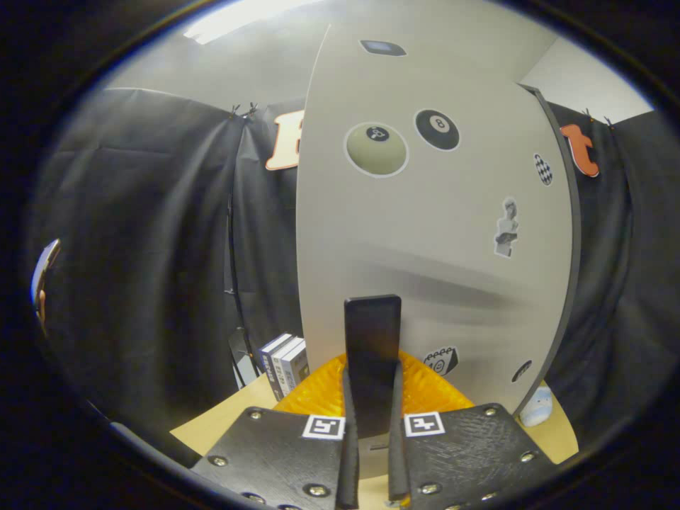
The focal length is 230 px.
the depth at the spot at (418, 155)? No need to be exact.
=> 16 centimetres
Measure how far the spot at (186, 326) and the spot at (418, 155) are from each other. No need to be exact.
=> 91 centimetres
From the camera, how far is the spot at (523, 199)? No need to be exact.
=> 17 centimetres
What's the 3D distance the spot at (229, 254) to the spot at (326, 404)? No need to be exact.
=> 84 centimetres
